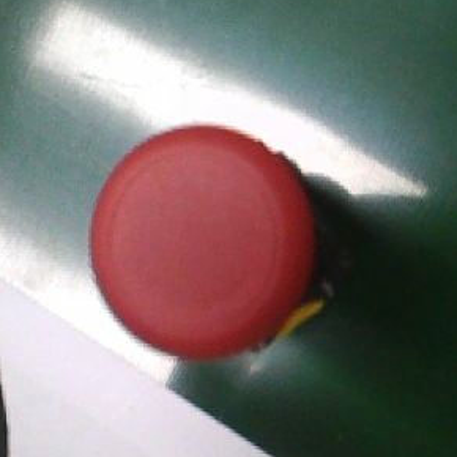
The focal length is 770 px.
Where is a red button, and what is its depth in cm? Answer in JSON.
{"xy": [204, 219], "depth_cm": 10.7}
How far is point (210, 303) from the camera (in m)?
0.105
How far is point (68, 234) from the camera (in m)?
0.211
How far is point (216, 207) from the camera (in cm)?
10.6
